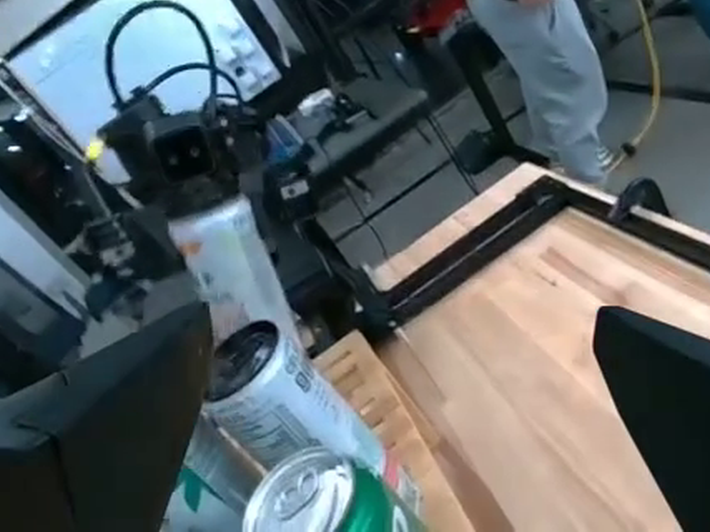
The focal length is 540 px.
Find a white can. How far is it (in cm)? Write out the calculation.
Position in the image: (276, 406)
Edges: (264, 466), (342, 399)
Span in the image = sqrt((342 - 264)^2 + (466 - 399)^2) = 103 px
Real span: about 5.4 cm
Depth = focal length * real span / span in the image = 540 * 5.4 / 103 = 28.3 cm
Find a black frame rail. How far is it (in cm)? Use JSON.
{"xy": [549, 197], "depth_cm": 80.1}
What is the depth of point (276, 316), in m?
0.364
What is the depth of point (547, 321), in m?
0.636
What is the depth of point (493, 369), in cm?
62.2
